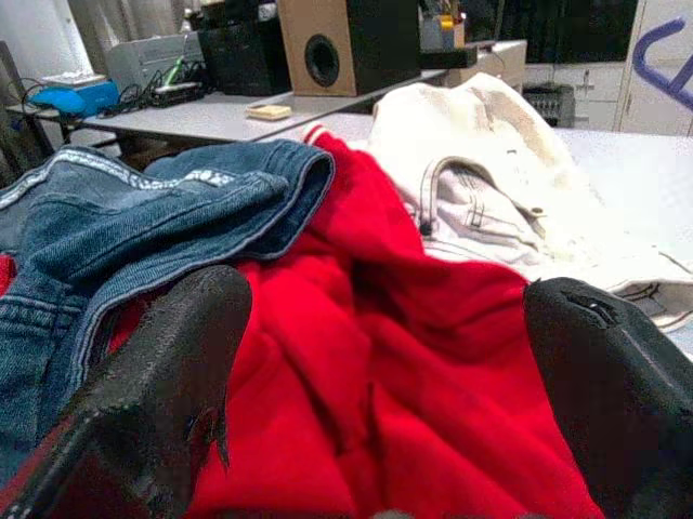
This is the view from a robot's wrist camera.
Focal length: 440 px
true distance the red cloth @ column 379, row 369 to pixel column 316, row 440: 50 mm
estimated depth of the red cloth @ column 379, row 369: 192 mm
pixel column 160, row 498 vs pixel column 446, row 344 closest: pixel column 160, row 498
